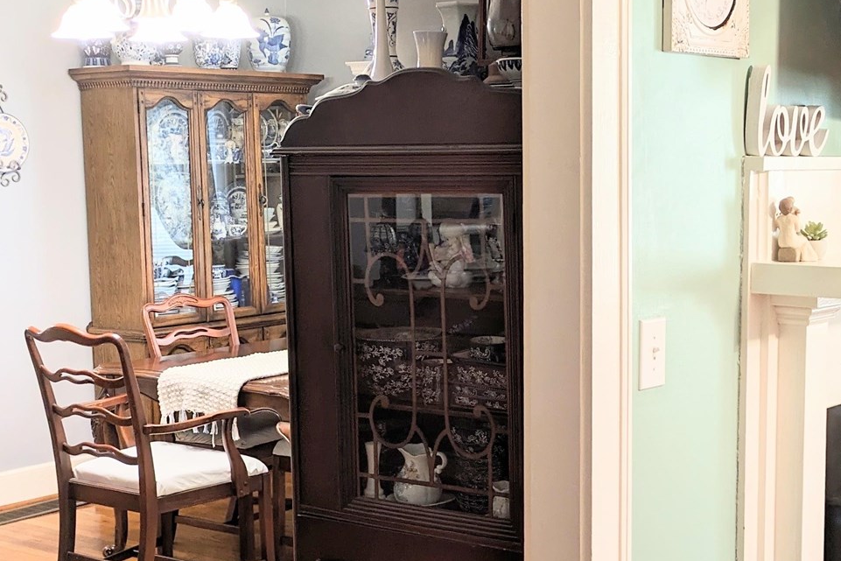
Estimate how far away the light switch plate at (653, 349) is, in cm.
273.8
